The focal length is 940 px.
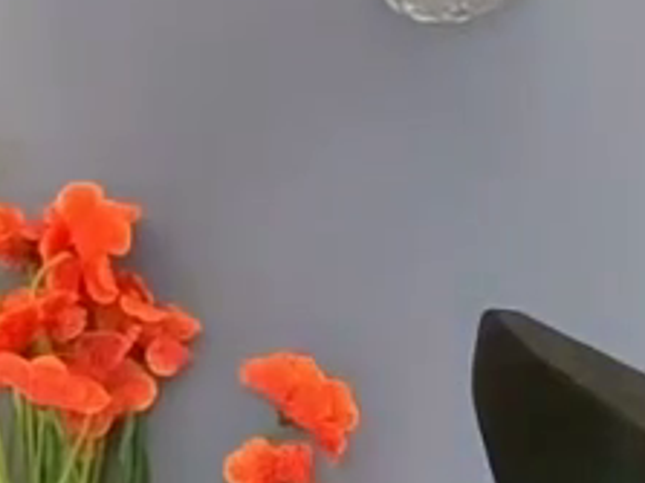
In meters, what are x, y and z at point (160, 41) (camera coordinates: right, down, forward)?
(-0.061, -0.076, 0.346)

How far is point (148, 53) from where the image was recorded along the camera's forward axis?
0.345 metres

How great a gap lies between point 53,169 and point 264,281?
0.309 ft

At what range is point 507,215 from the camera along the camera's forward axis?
298mm

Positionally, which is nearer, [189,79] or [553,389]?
[553,389]

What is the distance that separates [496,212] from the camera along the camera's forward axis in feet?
0.980

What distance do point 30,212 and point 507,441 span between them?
260 millimetres

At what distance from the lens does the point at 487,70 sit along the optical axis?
12.46 inches

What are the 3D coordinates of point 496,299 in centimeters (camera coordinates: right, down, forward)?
(4.9, 1.7, 28.9)

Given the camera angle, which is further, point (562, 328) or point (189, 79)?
point (189, 79)

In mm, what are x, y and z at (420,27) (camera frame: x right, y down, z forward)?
(32, -73, 327)

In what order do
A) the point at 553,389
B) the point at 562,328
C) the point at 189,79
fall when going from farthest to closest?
the point at 189,79
the point at 562,328
the point at 553,389

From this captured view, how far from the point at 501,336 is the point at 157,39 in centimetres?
26.9

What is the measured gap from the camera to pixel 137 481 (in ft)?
0.940

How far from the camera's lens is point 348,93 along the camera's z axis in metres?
0.323

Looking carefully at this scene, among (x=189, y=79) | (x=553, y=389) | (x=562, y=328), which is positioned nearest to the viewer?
(x=553, y=389)

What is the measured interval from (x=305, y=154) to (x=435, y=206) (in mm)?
47

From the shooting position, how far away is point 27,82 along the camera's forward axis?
351mm

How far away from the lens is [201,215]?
0.316 m

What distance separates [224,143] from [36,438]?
4.69 inches

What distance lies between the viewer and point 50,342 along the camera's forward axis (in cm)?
27.6

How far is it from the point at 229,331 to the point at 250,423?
0.030m
